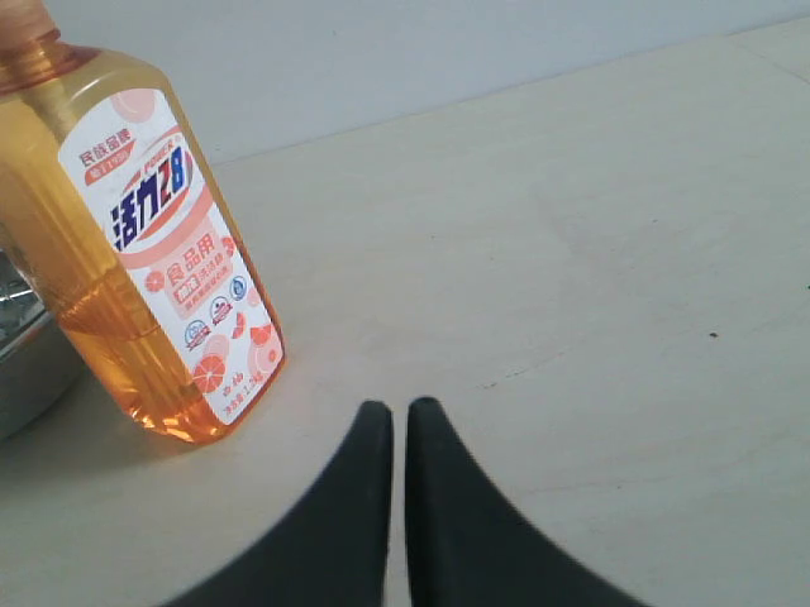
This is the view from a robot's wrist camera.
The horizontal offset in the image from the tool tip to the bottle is 12 centimeters to the left.
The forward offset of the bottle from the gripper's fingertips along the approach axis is 17 centimeters.
